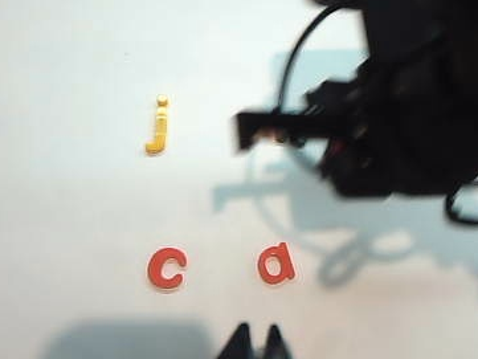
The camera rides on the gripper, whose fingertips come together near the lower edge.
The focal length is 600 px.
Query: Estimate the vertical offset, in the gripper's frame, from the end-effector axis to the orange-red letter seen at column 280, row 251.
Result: 18.6 centimetres down
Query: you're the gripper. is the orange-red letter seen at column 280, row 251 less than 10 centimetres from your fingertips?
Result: No
